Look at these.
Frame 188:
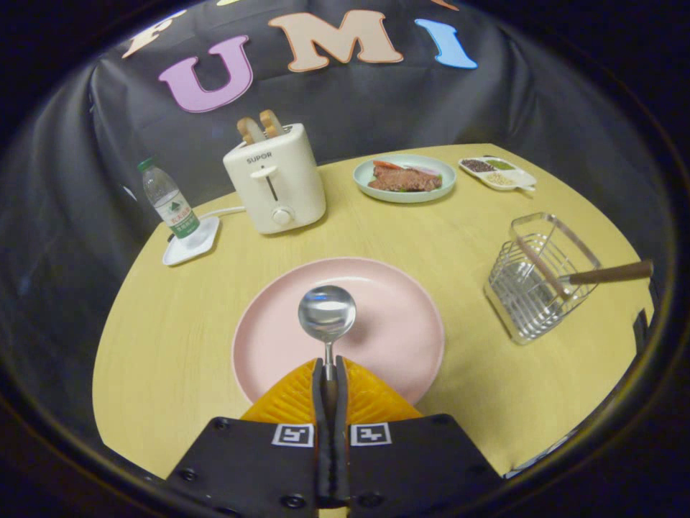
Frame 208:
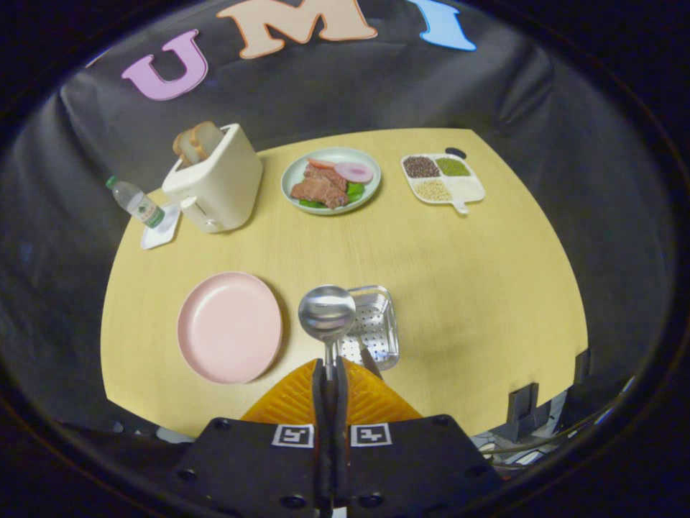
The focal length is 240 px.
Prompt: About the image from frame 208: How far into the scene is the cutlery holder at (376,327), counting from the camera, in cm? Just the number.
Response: 31.0

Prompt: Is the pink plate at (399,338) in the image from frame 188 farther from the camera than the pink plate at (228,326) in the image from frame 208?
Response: No.

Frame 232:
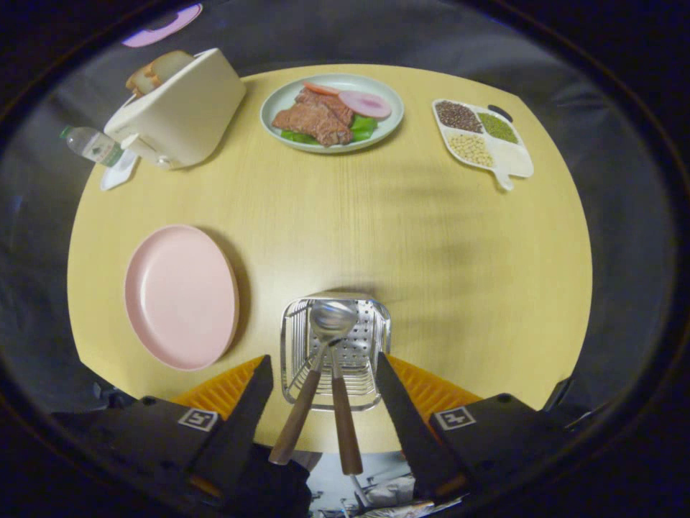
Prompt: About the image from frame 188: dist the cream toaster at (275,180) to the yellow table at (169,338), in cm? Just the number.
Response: 31.0

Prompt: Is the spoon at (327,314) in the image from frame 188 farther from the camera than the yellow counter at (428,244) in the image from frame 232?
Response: No.

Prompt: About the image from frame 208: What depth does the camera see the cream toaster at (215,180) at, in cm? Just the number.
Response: 32.4

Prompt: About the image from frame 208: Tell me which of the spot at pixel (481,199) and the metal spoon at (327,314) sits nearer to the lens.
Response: metal spoon at (327,314)

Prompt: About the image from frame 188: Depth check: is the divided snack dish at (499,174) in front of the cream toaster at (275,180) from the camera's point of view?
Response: No.

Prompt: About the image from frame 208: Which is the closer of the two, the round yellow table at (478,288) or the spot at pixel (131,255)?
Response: round yellow table at (478,288)

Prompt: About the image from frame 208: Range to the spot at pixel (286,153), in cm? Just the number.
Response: 55.5

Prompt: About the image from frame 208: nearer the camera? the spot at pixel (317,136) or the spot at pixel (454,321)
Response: spot at pixel (454,321)

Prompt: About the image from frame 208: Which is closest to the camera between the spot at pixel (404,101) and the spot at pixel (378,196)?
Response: spot at pixel (378,196)

